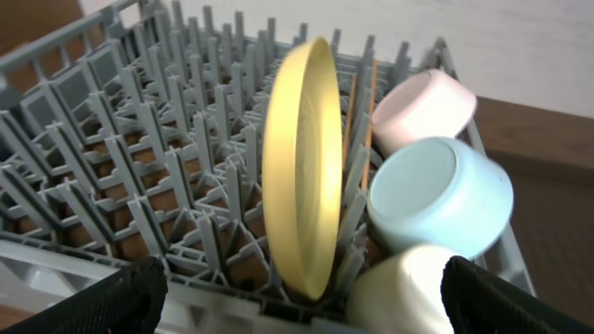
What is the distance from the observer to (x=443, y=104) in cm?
29.3

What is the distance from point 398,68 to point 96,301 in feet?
1.692

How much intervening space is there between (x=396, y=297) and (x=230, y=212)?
6.71 inches

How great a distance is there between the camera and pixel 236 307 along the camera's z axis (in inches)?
6.42

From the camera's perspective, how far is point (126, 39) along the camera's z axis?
0.454m

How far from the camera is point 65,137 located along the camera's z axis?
0.868 feet

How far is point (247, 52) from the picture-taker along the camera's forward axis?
460 millimetres

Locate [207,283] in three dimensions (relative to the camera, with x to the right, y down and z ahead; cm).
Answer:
(-7.7, 9.7, 25.2)

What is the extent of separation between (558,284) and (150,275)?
14.90 inches

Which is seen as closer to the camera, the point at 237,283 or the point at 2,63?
the point at 237,283

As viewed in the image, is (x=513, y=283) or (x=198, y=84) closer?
(x=513, y=283)

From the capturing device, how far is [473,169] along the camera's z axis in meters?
0.217

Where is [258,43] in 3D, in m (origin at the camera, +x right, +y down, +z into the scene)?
(-0.065, -0.197, 0.475)

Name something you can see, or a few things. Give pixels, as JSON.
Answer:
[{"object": "plate", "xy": [299, 167]}]

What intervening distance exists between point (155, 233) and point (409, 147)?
231mm

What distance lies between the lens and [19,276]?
0.192 meters

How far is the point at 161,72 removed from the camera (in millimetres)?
389

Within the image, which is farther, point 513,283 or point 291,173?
point 513,283
